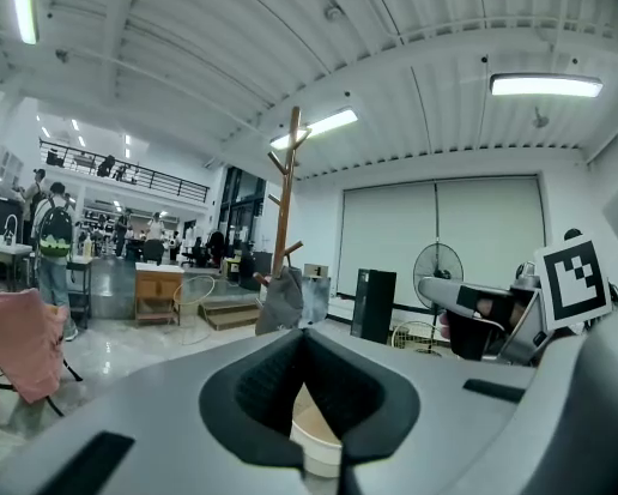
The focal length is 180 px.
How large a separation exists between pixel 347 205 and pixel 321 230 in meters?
0.832

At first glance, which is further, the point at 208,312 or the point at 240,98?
the point at 208,312

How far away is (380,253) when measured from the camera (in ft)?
11.481

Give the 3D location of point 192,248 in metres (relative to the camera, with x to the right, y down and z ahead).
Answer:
(-5.608, 0.084, 7.785)

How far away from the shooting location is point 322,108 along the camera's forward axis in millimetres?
2078

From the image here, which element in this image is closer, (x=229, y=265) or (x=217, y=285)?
(x=217, y=285)

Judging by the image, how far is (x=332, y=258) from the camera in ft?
12.917

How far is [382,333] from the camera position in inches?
97.20

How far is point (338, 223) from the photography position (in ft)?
12.982

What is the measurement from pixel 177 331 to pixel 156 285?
0.725 m

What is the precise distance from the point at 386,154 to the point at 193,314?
15.156ft

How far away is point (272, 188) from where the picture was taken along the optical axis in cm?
529.9

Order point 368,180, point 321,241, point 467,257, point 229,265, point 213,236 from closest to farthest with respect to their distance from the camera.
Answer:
point 467,257 → point 368,180 → point 321,241 → point 229,265 → point 213,236

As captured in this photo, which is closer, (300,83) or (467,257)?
(300,83)

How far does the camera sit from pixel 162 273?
2.116 m

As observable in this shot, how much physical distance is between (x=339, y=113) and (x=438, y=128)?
1674 mm

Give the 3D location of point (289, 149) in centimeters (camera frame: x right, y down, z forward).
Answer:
(-7.5, -38.4, 64.9)

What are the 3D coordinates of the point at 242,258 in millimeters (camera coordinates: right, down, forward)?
(-1686, 280, 4426)

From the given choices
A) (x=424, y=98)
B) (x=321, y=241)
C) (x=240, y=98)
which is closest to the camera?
(x=424, y=98)

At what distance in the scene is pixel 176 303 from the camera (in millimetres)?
2261

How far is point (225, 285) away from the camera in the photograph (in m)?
4.486

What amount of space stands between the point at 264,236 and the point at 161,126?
3769mm

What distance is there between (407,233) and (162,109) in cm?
471.2
